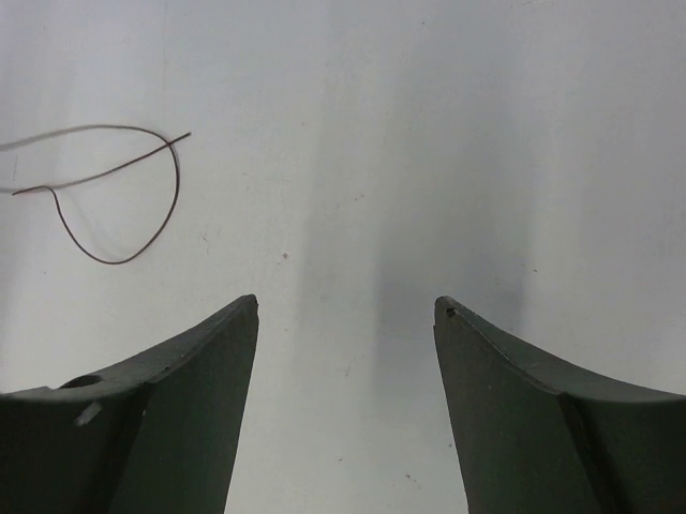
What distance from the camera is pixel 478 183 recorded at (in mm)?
218

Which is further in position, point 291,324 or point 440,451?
point 291,324

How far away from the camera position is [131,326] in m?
0.32

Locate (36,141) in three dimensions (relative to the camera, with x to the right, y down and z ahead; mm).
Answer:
(-294, -107, 402)

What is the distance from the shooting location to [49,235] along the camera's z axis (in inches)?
14.72

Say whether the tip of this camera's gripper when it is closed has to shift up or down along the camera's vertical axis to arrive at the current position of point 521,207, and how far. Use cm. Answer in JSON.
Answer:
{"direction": "up", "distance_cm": 4.0}

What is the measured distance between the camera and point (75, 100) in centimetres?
38.3

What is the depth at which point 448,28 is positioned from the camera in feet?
0.77

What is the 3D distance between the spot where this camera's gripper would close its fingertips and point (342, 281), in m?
0.10

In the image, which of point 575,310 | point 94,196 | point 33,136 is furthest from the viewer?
point 33,136

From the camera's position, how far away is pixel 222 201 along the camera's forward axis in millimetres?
291

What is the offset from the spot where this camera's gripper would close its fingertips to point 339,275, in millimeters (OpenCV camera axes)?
(-1, -4, 96)

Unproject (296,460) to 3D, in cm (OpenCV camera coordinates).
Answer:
(-2.7, 12.2, 24.3)

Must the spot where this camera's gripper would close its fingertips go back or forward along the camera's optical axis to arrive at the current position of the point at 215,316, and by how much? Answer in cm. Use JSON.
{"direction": "back", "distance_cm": 2.8}

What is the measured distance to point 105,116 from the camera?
1.182 ft

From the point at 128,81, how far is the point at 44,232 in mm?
157

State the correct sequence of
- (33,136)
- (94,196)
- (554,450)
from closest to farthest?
(554,450), (94,196), (33,136)

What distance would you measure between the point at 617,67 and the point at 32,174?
0.47 meters

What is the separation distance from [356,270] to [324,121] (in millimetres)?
97

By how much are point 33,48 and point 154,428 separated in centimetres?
50.9

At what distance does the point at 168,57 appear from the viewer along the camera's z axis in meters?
0.34

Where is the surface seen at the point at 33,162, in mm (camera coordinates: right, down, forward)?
(-295, -87, 399)

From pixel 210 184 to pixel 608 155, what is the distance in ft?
0.79

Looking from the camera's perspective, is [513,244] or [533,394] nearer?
[533,394]

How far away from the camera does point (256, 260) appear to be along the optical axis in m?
0.27

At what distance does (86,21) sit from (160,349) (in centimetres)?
42.9

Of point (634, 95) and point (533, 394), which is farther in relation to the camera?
point (634, 95)
